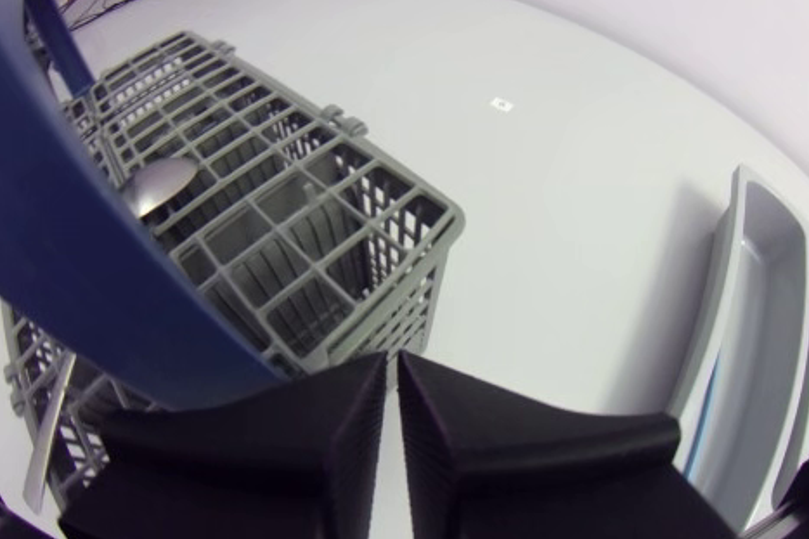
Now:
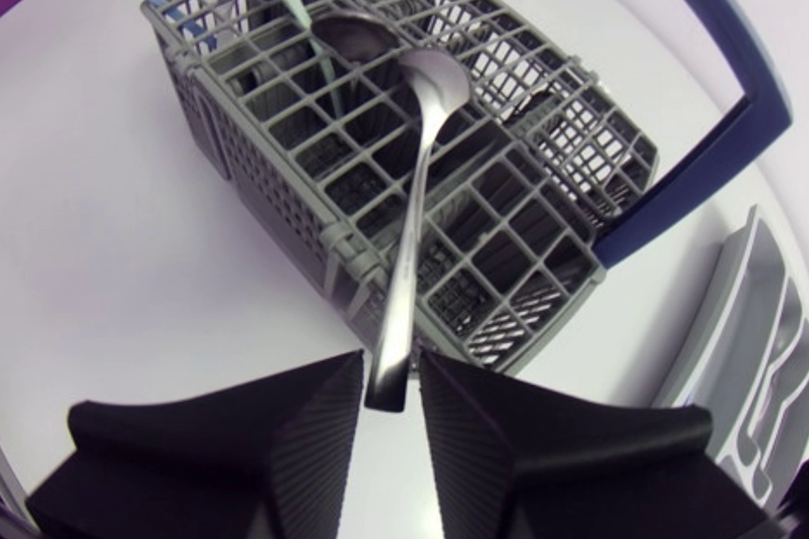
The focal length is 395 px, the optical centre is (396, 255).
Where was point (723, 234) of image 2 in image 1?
[711, 218]
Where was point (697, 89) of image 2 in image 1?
[641, 62]
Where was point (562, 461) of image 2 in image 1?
on the gripper
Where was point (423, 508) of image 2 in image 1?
out of view
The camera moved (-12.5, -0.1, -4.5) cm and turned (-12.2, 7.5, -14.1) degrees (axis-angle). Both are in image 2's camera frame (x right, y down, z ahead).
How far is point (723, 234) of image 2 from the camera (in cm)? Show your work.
In image 1: (711, 218)
Lens distortion: too large to triangulate
Estimated depth ~ 33.2 cm
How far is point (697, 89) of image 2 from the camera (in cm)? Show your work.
In image 1: (641, 62)
Lens distortion: too large to triangulate
Estimated depth ~ 42.3 cm
